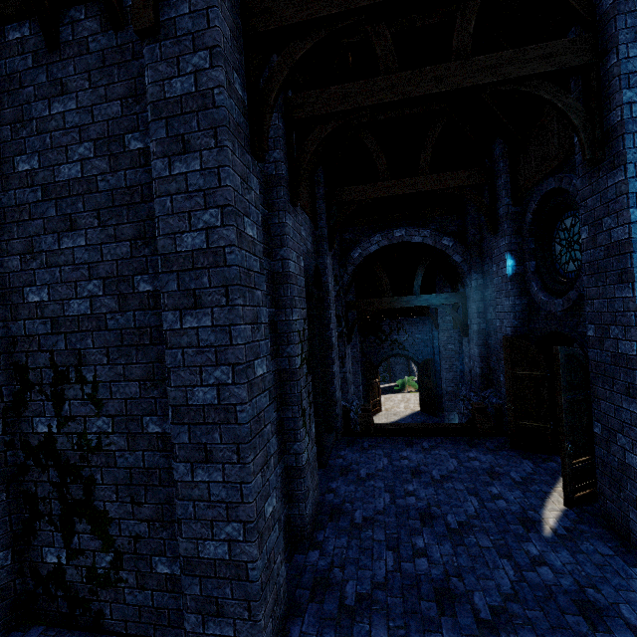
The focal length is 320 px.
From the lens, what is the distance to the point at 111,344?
358cm

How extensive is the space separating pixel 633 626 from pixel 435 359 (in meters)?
16.8

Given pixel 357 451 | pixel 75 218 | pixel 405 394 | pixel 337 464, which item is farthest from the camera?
pixel 405 394

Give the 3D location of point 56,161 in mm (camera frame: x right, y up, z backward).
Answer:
(-3030, 1811, -3680)

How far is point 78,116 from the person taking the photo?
361 cm

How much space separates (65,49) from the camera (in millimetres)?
3631

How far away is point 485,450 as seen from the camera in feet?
24.7

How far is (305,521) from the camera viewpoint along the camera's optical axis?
4.87 metres

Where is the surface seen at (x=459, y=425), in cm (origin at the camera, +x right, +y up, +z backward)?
(380, -289, -860)

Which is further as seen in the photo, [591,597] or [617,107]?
[617,107]

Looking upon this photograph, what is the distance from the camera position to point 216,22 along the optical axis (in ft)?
9.76

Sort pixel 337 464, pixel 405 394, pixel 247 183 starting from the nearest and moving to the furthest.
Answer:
1. pixel 247 183
2. pixel 337 464
3. pixel 405 394

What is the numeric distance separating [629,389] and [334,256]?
8716 millimetres

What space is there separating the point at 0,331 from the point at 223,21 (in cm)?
428

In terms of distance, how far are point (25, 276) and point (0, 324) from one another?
679mm

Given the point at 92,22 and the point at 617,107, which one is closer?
the point at 92,22

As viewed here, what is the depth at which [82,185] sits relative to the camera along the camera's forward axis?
3.62 meters

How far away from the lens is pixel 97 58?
355cm

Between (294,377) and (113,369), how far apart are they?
234 cm

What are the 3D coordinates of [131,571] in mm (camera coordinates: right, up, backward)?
(-2099, -2849, -3582)

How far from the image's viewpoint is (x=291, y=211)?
5152 millimetres

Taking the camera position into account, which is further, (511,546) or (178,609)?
(511,546)

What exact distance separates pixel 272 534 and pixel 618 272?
5407 millimetres
